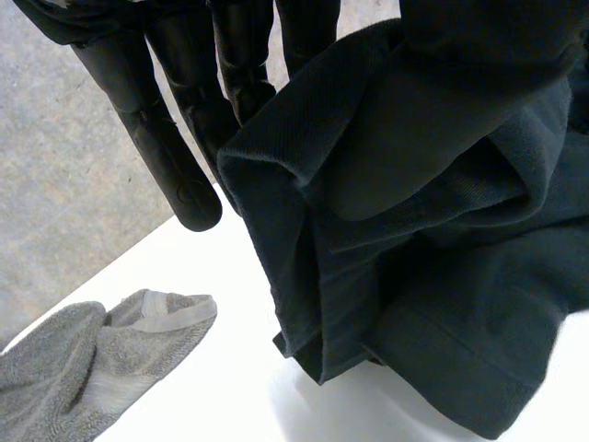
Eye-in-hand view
[INFO] which farther the grey sock seen at x=101, y=359 or the spot at x=83, y=96: spot at x=83, y=96
[INFO] the spot at x=83, y=96 distance from the grey sock seen at x=101, y=359 (mm): 410
[INFO] range the spot at x=19, y=159 to the spot at x=166, y=358 (mm): 430
[INFO] depth reading for the spot at x=166, y=358 (mm): 341
[INFO] closer: the spot at x=100, y=180 or the spot at x=33, y=28: spot at x=33, y=28
[INFO] the spot at x=263, y=370 depth (from camera) (mm): 287
